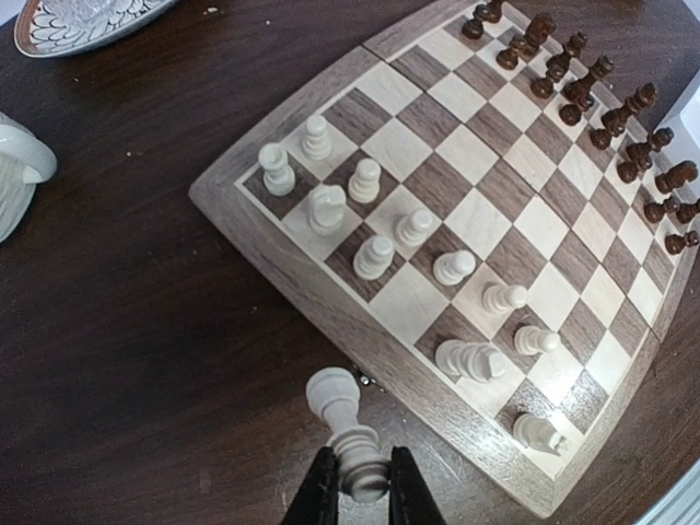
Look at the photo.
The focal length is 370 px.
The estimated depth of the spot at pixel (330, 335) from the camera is 0.18 m.
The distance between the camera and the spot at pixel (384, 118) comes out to 0.20 m.
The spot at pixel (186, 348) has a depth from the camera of 0.19 m.
